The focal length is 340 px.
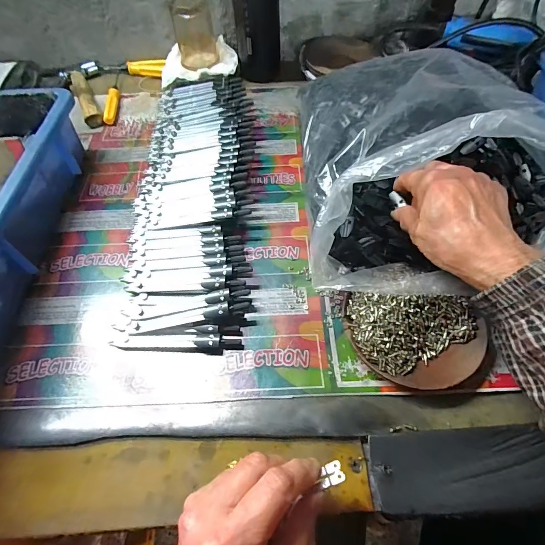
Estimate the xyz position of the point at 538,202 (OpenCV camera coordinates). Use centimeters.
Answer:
(24.6, -6.4, 31.0)

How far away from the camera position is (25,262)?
0.32m

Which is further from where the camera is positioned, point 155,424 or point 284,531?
point 155,424

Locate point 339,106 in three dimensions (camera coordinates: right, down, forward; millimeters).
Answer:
(73, -181, 366)

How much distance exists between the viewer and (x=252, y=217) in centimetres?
37.5

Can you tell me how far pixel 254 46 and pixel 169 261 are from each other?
0.36 meters

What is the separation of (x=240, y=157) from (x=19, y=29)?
411 millimetres

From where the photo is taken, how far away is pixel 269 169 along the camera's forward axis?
16.55 inches

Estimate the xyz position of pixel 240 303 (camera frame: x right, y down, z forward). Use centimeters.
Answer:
(-2.9, 2.8, 30.0)

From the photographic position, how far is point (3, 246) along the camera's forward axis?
293 millimetres

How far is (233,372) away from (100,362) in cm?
11.9

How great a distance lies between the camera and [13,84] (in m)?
0.49

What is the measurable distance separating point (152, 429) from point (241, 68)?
509 mm

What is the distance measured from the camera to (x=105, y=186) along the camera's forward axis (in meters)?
0.41

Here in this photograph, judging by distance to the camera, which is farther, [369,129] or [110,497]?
[369,129]

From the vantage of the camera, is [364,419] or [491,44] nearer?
[364,419]

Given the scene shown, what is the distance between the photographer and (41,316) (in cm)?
31.8

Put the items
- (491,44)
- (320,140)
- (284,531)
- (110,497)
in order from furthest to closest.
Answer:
1. (491,44)
2. (320,140)
3. (110,497)
4. (284,531)

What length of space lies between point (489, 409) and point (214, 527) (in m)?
0.22

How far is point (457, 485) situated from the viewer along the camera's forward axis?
9.03 inches

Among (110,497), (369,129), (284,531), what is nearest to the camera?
(284,531)

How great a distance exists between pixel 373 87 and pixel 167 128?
26.4 cm

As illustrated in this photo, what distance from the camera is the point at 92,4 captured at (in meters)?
0.48
